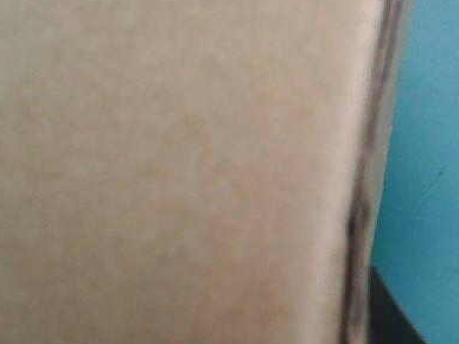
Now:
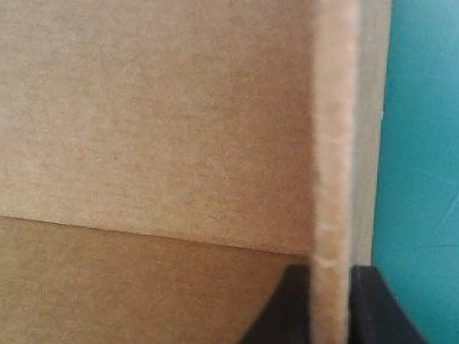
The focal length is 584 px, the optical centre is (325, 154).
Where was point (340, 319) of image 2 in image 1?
moved
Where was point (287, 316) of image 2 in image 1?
on the gripper
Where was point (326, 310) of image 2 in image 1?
moved
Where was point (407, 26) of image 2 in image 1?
[417, 54]
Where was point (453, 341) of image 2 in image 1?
[417, 295]
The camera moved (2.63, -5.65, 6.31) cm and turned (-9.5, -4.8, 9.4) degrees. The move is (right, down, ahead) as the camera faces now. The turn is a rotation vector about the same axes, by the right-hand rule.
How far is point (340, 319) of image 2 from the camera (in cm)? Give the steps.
Same point in image 1: it moved, so can't triangulate
Depth ≈ 9.7 cm
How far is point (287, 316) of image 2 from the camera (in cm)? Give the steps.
Same point in image 1: it moves with the camera, so can't triangulate
Depth ≈ 9.6 cm
